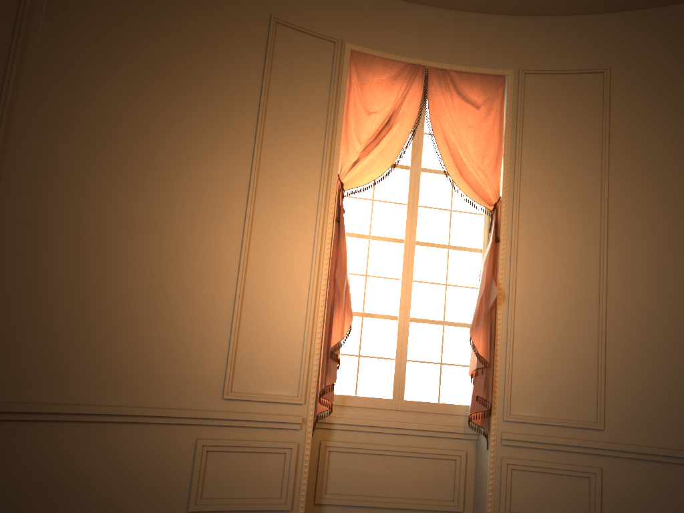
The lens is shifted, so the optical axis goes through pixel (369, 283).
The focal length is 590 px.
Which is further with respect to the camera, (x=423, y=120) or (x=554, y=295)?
(x=423, y=120)

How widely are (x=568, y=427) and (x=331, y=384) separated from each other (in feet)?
5.70

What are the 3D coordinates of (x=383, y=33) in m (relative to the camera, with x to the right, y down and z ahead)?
(0.11, -2.02, 4.77)

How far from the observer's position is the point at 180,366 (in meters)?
3.80

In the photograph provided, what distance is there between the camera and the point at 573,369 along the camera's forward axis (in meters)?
4.35

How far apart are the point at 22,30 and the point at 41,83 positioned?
11.0 inches

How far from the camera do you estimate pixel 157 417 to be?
3.66 metres

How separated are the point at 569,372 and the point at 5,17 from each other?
4.17 m

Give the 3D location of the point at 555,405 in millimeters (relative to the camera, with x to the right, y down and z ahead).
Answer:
(1360, 891, 4330)

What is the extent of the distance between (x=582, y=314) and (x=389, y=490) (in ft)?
6.39

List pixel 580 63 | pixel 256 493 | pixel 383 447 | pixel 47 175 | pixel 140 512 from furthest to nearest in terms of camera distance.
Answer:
pixel 580 63
pixel 383 447
pixel 256 493
pixel 140 512
pixel 47 175

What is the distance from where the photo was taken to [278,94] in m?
4.37

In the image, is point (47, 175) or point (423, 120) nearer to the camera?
point (47, 175)

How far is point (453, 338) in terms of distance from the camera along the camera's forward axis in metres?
4.69

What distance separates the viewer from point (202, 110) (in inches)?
159

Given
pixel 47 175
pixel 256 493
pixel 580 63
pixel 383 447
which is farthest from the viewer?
pixel 580 63

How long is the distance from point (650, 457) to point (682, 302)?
110cm

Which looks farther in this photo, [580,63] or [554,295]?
[580,63]

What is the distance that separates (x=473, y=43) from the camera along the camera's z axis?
488 cm

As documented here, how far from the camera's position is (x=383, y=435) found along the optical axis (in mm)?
4491

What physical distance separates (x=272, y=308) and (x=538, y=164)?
236 centimetres

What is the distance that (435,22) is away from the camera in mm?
4884

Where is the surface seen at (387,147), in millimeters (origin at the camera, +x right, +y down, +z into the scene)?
(143, -1055, 4597)
